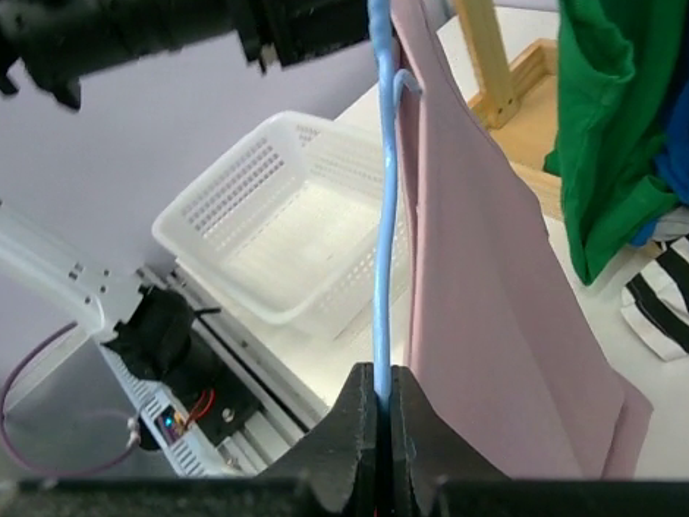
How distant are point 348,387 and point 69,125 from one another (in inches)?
31.71

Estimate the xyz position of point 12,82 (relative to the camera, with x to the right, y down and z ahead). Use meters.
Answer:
(-0.179, -0.095, 0.331)

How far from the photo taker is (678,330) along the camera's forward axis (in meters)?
0.47

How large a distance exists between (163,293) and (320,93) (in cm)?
52.1

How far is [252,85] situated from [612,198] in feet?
2.02

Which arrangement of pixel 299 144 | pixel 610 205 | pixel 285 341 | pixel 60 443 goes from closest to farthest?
pixel 610 205
pixel 285 341
pixel 60 443
pixel 299 144

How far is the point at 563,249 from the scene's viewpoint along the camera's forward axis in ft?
1.99

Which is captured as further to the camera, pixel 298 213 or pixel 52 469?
pixel 298 213

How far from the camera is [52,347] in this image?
2.920 ft

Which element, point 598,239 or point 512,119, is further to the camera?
point 512,119

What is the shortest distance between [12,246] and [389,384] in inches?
20.41

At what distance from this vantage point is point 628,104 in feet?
1.71

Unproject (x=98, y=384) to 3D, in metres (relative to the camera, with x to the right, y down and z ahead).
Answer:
(-0.334, 0.173, 0.798)

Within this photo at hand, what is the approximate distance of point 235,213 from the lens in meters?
0.86

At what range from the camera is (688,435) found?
430 mm

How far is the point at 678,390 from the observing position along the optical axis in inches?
17.98

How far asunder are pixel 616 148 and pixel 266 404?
1.476 ft

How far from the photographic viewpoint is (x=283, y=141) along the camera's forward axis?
865mm

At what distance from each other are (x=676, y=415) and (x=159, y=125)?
2.513 feet

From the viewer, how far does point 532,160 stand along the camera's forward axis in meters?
0.72

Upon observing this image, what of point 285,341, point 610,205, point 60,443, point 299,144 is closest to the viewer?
point 610,205

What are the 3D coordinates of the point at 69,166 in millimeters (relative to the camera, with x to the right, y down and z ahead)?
(-376, -125, 828)
